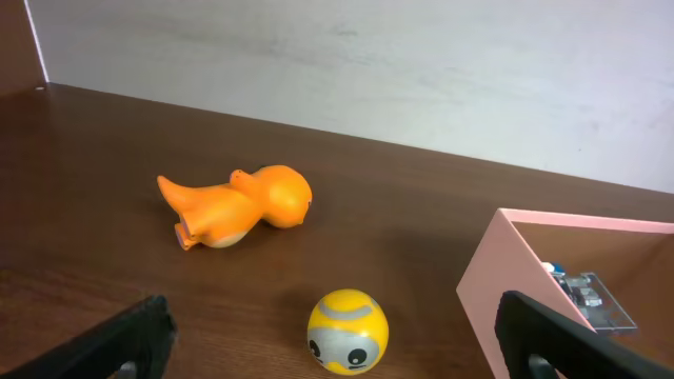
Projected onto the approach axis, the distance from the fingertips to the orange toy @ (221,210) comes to 19.6 cm.
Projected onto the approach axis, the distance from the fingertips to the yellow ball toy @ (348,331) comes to 9.1 cm.
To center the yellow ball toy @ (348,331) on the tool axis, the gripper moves 0.7 cm right and 11.0 cm down.
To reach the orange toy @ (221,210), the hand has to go left.
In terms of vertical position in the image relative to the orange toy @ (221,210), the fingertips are further down.
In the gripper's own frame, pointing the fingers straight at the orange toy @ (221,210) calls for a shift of 10.4 cm left and 7.8 cm down.
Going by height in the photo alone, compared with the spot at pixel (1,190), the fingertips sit lower.
